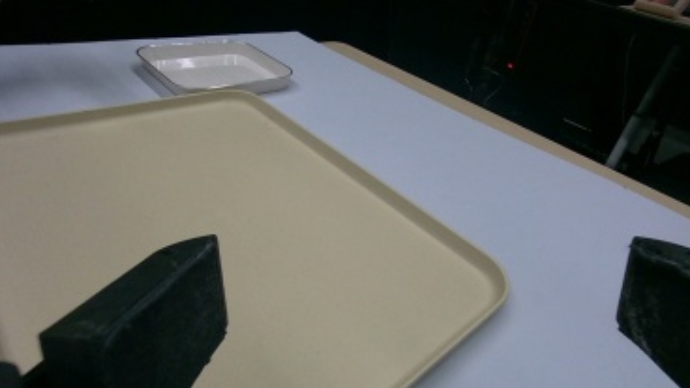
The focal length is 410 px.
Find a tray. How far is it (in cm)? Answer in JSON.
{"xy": [362, 287], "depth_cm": 27.1}
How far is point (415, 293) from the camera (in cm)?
27.4
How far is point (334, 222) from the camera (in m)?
0.320
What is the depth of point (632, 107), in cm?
178.8
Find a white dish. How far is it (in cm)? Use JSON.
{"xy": [203, 66], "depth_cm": 53.7}
